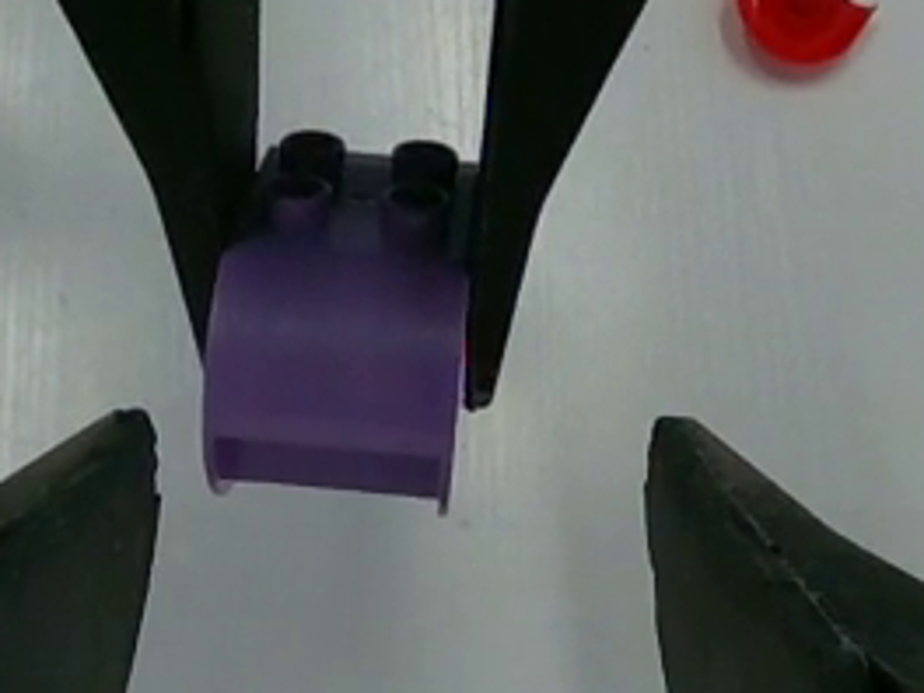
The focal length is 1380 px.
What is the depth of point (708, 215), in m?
0.45
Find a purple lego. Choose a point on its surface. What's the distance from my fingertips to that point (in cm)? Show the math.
Where the fingertips would meet: pixel (395, 447), depth ≈ 14.9 cm
Purple lego: pixel (334, 337), depth ≈ 17.2 cm
Forward = object depth − fingertip depth = 17.2 − 14.9 = 2.3 cm
Right of the fingertips ≈ -0.9 cm
Down from the fingertips ≈ -1.1 cm
Straight-line distance = √(forward² + right² + down²) = √(2.3² + (-0.9)² + (-1.1)²) = 2.7 cm
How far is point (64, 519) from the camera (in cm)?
11.7
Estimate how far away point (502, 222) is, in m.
0.17
